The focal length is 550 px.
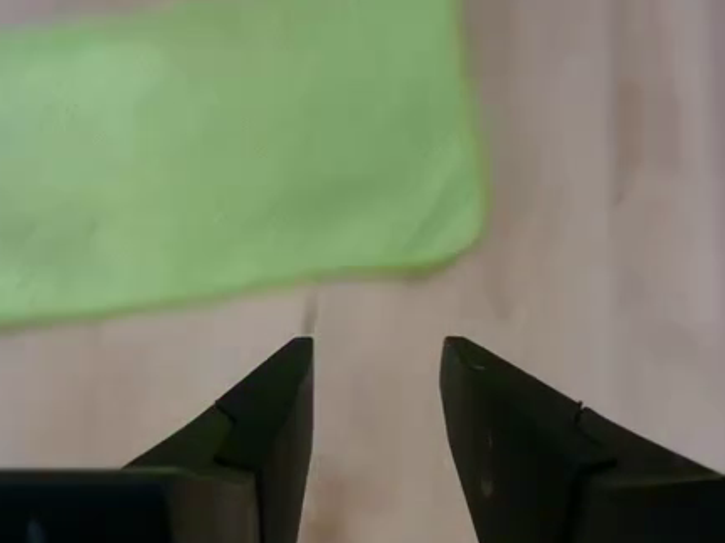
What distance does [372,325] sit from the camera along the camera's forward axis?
0.248 metres

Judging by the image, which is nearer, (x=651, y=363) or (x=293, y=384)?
(x=293, y=384)

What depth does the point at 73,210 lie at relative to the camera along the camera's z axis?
0.846 feet

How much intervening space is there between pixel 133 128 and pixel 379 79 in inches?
4.92

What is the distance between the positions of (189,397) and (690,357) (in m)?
0.222

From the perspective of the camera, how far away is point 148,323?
9.74 inches

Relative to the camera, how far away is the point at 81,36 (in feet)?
0.906

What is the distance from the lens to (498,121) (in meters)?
0.267

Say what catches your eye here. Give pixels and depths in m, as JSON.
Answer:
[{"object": "towel", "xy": [162, 170], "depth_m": 0.262}]

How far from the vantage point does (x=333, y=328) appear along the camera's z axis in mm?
247

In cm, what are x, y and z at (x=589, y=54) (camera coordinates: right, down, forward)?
(11.0, -10.6, 27.3)

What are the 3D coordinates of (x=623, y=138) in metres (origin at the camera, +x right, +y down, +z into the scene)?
(0.122, -0.063, 0.265)

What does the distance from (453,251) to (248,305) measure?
98mm

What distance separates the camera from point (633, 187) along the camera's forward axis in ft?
0.853

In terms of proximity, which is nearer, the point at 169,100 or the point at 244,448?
the point at 244,448

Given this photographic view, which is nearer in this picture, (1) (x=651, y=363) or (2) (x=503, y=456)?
(2) (x=503, y=456)

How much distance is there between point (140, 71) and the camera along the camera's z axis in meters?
0.272

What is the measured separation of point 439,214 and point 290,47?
0.114 m
